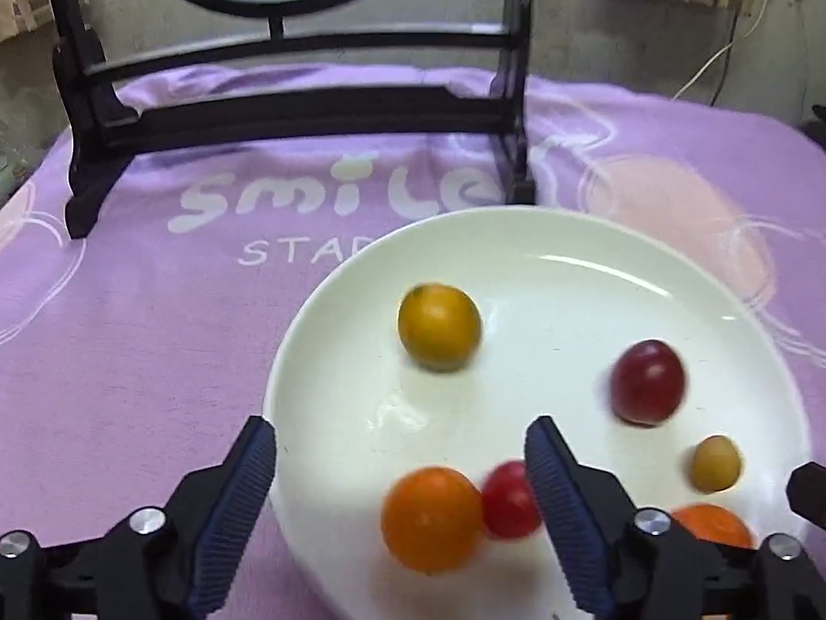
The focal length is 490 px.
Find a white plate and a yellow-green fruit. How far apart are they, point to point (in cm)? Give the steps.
White plate: at (564, 237), depth ≈ 27.3 cm
Yellow-green fruit: at (438, 327), depth ≈ 21.3 cm
Difference in the image plane ≈ 9.5 cm
Depth difference = 27.3 - 21.3 = 6.0 cm
Total distance = √(difference in the image plane² + depth difference²) = √(9.5² + 6.0²) = 11.2 cm
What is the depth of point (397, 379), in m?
0.228
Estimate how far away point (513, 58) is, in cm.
30.1
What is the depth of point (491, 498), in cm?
16.6
